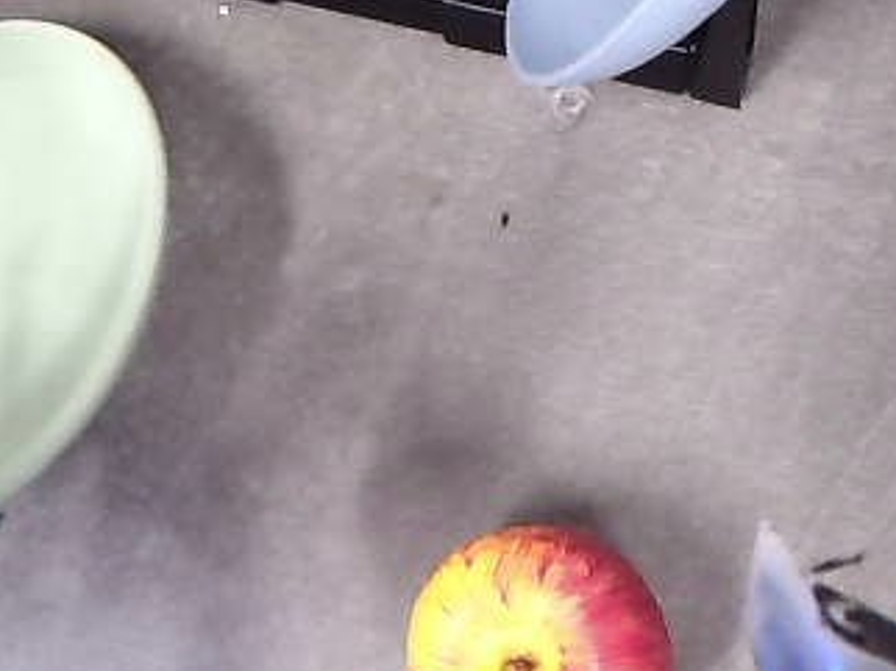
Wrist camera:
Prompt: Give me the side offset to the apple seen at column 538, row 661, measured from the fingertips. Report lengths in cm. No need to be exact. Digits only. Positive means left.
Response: -5

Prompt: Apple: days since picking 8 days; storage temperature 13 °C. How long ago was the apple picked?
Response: The apple was picked 8 days ago.

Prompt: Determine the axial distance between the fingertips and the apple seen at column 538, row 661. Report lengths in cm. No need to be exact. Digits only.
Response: 16

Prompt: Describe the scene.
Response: A grey, slightly marked surface is seen from close up, with a red and yellow fruit at the bottom and part of a pale green dish on the left. A black object with a pale blue, rounded piece in front of it is at the top. Another bluish piece, next to something dark, is at the lower right.

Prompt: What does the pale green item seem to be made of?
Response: It looks like smooth plastic or glazed ceramic.

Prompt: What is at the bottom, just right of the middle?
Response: A red and yellow apple

